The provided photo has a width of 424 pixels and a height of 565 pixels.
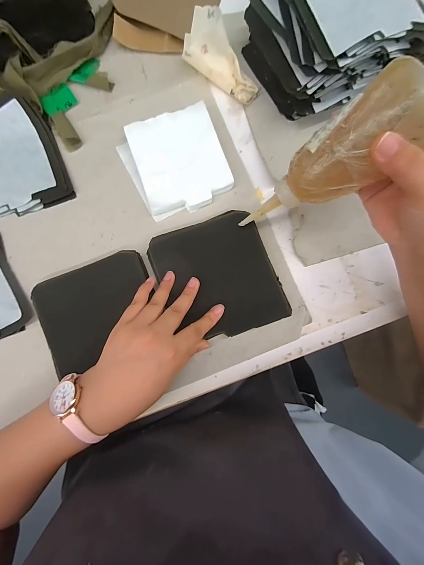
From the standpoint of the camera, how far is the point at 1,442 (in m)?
0.229

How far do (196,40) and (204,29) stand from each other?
0.045 ft

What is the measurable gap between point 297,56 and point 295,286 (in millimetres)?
253

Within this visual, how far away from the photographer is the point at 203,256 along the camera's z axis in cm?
29.1

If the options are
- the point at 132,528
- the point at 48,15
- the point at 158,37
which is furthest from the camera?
the point at 158,37

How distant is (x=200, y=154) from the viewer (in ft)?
1.000

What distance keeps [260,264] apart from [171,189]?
0.468 ft

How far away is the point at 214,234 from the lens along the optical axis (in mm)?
289

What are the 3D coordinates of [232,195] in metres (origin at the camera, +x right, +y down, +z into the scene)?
(0.026, -0.111, 0.314)

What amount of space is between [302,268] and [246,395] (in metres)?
0.171

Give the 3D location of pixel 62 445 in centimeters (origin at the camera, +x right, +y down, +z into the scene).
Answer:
(-13.7, 14.9, 22.6)

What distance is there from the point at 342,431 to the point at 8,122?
518mm

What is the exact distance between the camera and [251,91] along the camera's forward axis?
31.8 centimetres

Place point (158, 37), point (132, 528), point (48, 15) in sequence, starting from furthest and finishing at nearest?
point (158, 37), point (48, 15), point (132, 528)

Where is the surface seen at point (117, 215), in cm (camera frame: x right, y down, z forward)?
(-12.0, -8.5, 31.2)

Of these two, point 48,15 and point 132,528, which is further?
point 48,15

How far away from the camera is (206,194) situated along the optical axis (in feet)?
0.994

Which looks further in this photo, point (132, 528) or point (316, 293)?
point (316, 293)

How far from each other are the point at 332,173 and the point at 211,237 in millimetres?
139

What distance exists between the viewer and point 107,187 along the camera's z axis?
31.7 centimetres

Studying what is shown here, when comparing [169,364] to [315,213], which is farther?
[315,213]

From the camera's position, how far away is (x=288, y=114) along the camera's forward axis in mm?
318

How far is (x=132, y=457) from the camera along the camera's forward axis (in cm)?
23.6
